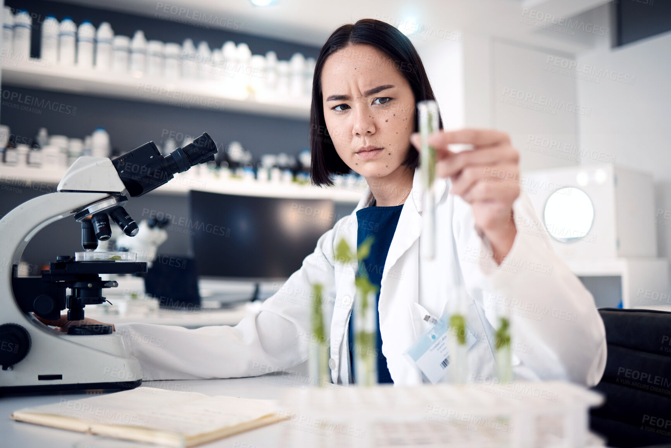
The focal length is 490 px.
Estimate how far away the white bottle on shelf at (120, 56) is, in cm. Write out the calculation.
Edge pixels: (121, 35), (119, 72)
Physical size ≈ 19.3 cm
Apparent size = √((121 − 119)² + (72 − 35)²) = 37 px
Depth = focal length × physical size ÷ apparent size = 490 × 19.3 ÷ 37 = 255.6 cm
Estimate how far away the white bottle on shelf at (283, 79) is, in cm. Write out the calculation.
Edge pixels: (283, 60), (282, 94)
Physical size ≈ 21.2 cm
Apparent size = √((283 − 282)² + (94 − 60)²) = 34 px
Depth = focal length × physical size ÷ apparent size = 490 × 21.2 ÷ 34 = 305.5 cm
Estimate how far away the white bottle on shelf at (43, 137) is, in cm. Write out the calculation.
Edge pixels: (40, 127), (44, 147)
Physical size ≈ 10.0 cm
Apparent size = √((44 − 40)² + (147 − 127)²) = 20 px
Depth = focal length × physical size ÷ apparent size = 490 × 10.0 ÷ 20 = 245.0 cm
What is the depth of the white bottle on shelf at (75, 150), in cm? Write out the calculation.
Edge pixels: (70, 138), (69, 165)
Physical size ≈ 14.3 cm
Apparent size = √((70 − 69)² + (165 − 138)²) = 27 px
Depth = focal length × physical size ÷ apparent size = 490 × 14.3 ÷ 27 = 259.5 cm
